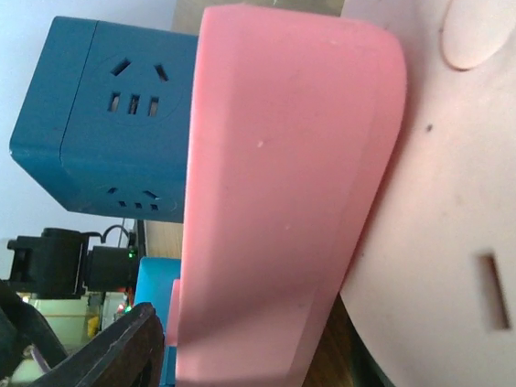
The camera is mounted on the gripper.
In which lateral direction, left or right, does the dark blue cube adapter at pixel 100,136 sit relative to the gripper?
Left
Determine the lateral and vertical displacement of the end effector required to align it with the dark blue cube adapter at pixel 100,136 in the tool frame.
5 centimeters left / 4 centimeters up
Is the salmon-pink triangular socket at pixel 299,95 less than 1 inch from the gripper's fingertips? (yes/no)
No
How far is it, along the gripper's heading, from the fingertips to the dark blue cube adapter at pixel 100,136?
4 centimeters
